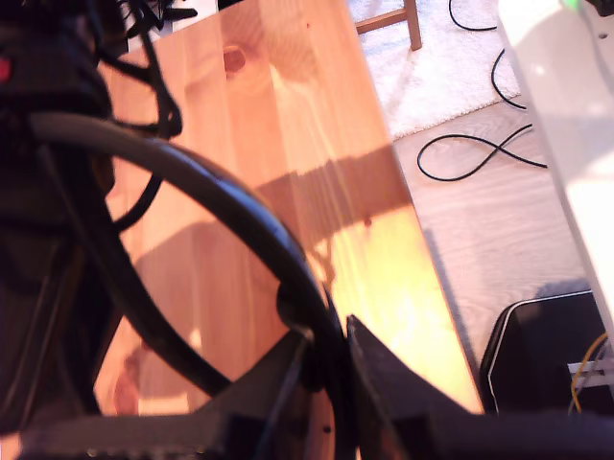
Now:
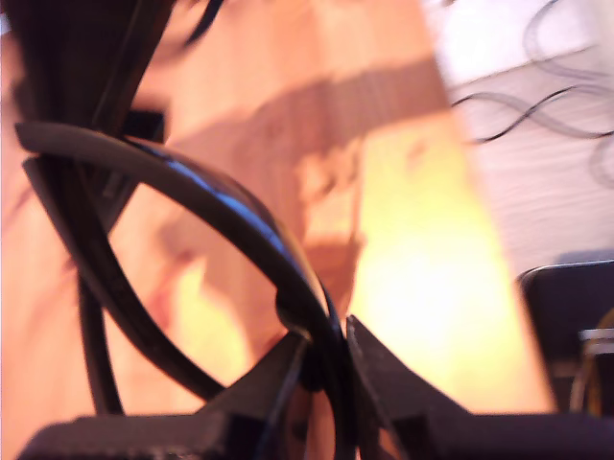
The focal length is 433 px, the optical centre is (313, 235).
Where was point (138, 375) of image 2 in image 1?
out of view
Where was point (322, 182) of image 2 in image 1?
hidden
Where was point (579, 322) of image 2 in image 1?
[566, 355]
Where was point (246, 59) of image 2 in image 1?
[206, 142]
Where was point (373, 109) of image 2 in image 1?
[326, 186]
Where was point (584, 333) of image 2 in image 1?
[571, 366]
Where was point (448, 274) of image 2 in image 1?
[404, 348]
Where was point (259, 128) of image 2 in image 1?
hidden
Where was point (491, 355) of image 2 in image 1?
hidden
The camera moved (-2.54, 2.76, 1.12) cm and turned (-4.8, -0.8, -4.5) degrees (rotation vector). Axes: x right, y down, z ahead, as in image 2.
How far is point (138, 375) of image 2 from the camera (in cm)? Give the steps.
In image 1: out of view, so can't triangulate
Depth by eye: about 30.0 cm
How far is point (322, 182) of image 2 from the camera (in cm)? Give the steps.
In image 1: hidden, so can't triangulate
Depth by eye: about 30.8 cm
